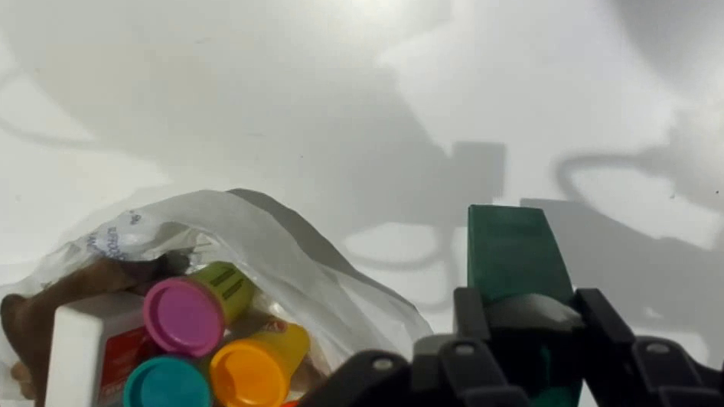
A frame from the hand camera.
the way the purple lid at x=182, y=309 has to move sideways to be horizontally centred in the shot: right.
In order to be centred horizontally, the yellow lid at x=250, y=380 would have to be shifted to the right.
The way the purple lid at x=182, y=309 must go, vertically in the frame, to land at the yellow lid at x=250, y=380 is down.
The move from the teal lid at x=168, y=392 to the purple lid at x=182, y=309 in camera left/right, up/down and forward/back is 0.6 cm to the right, 4.9 cm up and 0.5 cm forward.
